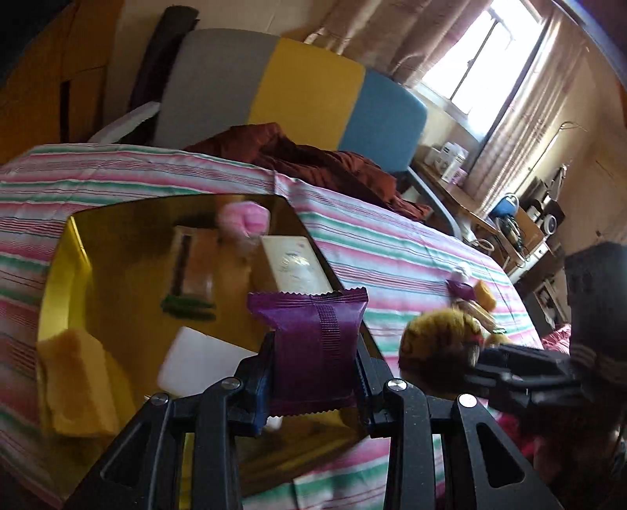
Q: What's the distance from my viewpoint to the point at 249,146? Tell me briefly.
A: Estimated at 49.8 cm.
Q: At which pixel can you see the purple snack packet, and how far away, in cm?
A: 313,345, 9.4 cm
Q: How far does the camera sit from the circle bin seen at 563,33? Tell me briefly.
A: The camera can't see the circle bin from here.
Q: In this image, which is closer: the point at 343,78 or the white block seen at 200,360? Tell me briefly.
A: The white block seen at 200,360, it seems.
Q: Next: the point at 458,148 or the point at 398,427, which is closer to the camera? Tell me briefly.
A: Looks like the point at 398,427.
